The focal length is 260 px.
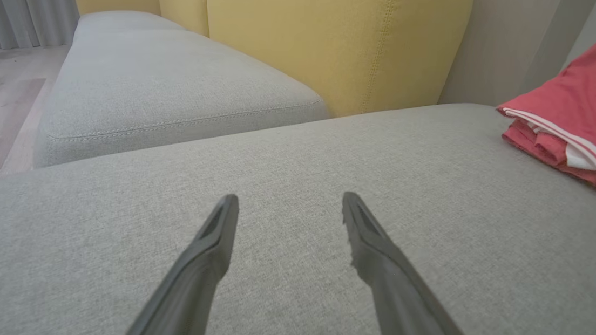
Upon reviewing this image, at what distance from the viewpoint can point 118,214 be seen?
18.1 centimetres

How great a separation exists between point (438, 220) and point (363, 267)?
0.146 metres

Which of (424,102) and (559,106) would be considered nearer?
(559,106)

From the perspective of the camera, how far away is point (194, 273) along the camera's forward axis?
0.070 m

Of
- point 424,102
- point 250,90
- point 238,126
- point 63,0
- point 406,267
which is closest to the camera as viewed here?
point 406,267

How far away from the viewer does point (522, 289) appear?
6.17 inches

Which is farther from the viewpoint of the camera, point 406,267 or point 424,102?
point 424,102

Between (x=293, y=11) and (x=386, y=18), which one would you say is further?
(x=293, y=11)

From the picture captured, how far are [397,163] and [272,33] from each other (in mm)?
715

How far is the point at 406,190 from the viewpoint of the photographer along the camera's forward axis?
22.9 cm

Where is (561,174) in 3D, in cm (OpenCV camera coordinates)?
(28.9, 0.8, 28.7)

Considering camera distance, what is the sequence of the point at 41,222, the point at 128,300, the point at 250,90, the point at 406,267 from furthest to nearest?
1. the point at 250,90
2. the point at 41,222
3. the point at 128,300
4. the point at 406,267

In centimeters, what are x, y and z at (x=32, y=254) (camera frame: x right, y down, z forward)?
(-16.2, 5.3, 14.6)

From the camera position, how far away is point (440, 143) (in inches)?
12.71

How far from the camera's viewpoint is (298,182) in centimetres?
22.8

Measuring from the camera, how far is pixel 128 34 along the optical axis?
0.951m

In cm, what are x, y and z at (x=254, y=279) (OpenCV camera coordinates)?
(-2.4, 6.3, 14.5)

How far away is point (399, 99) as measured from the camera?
637mm

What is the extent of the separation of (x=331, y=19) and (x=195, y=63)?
340 millimetres

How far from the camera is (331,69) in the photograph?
2.120ft

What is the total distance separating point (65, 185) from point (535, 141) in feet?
1.578

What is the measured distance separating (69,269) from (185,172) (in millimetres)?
113

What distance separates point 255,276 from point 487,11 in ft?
2.611
